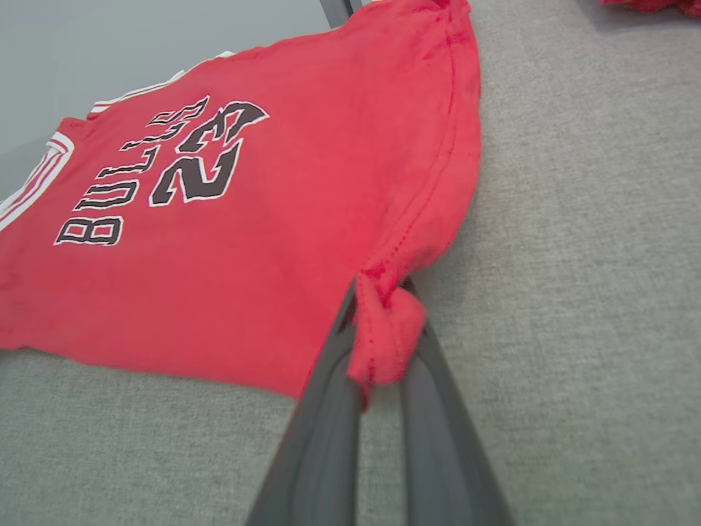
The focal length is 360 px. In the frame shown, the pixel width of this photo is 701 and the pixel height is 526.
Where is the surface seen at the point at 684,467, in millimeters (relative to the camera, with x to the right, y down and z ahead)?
(95, 59, 89)

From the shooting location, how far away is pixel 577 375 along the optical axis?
11.0 cm

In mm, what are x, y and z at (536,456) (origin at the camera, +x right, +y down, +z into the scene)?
(57, 59, 104)

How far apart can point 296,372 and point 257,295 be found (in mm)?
44

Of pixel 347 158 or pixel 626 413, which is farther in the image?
pixel 347 158

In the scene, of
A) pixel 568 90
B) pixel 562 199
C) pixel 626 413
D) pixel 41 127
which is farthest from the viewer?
pixel 41 127

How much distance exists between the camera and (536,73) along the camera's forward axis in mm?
189

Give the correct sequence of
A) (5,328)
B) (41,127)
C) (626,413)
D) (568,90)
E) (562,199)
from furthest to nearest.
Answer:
(41,127), (5,328), (568,90), (562,199), (626,413)

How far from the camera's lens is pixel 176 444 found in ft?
0.494

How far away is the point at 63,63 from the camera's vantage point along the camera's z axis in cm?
72.5

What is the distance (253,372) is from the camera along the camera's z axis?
149 mm

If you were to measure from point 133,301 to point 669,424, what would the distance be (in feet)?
0.757

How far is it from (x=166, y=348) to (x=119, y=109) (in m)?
0.335

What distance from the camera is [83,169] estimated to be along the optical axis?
0.318m

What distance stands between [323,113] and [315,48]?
11.0 cm

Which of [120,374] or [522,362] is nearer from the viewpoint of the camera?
[522,362]

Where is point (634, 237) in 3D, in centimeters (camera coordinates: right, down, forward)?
(10.8, -1.0, 12.4)

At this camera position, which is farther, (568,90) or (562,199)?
(568,90)

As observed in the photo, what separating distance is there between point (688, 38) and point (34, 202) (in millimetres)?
475

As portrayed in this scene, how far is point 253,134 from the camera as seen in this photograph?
0.764ft

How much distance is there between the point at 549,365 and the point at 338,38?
0.962 feet

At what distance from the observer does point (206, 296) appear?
176 mm

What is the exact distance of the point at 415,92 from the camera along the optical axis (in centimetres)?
20.0
